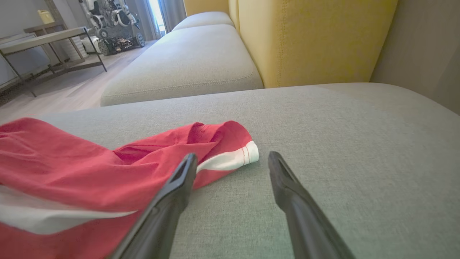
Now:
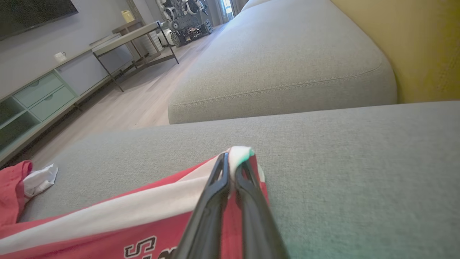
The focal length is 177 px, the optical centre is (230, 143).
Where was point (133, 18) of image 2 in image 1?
[52, 20]
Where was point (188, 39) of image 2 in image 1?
[118, 49]
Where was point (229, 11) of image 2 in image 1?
[162, 29]
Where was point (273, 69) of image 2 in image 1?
[188, 73]
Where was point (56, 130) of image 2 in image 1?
out of view
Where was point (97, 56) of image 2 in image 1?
[5, 54]
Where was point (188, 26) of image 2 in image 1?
[119, 36]
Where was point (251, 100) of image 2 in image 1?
[172, 92]
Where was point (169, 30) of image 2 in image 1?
[96, 37]
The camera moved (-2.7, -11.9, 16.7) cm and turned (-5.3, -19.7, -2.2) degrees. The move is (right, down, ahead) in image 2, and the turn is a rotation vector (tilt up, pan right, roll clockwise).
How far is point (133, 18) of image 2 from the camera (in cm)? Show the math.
In image 1: (52, 20)
Lens distortion: too large to triangulate
Depth ≈ 251.5 cm
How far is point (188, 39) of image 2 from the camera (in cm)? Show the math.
In image 1: (118, 49)
Lens distortion: small
Corrected for the turn = (118, 49) rotated by (5.3, 19.7, 2.2) degrees = (190, 39)
Parallax in x = 190 − 188 = 2 px, too small to triangulate
Depth ≈ 285.0 cm
